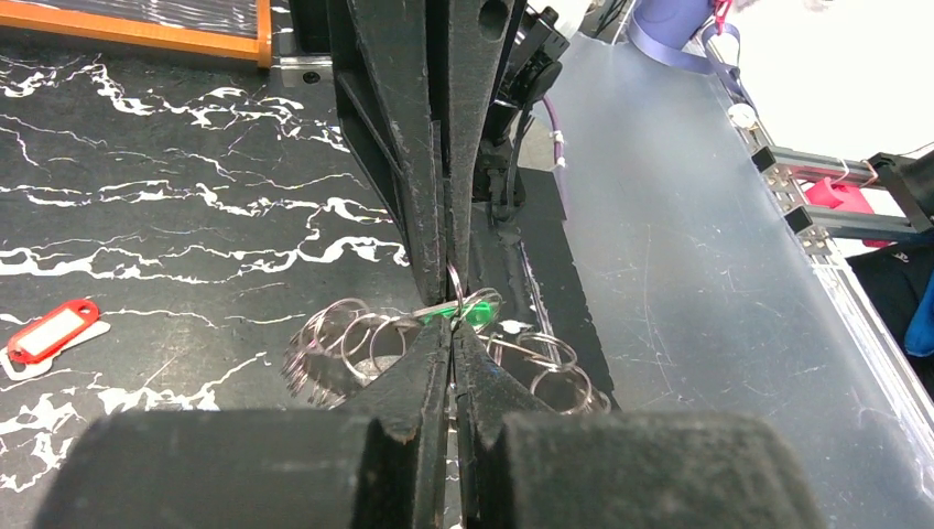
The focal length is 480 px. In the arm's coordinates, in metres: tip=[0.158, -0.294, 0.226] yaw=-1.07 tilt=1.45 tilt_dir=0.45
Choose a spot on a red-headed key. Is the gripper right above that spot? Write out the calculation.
Red-headed key: at (36, 342)
Spot straight below the gripper: (343, 453)
Gap right in the picture ≈ -0.190 m
Gap up in the picture ≈ 0.049 m
Picture right, in the arm's axes = (cos(yaw), sin(yaw)) = (cos(-1.07), sin(-1.07)) = (0.480, -0.877)
Picture up, in the arm's axes = (-sin(yaw), cos(yaw)) = (0.877, 0.480)
Move = gap right * picture right + gap up * picture up = -0.190 * (0.480, -0.877) + 0.049 * (0.877, 0.480) = (-0.048, 0.190) m
Goal = tip + move = (0.158, -0.294) + (-0.048, 0.190) = (0.110, -0.104) m
Distance to move = sqrt((-0.048)^2 + 0.190^2) = 0.196 m
Lined up (within 0.02 m)? 0.196 >= 0.02, so no
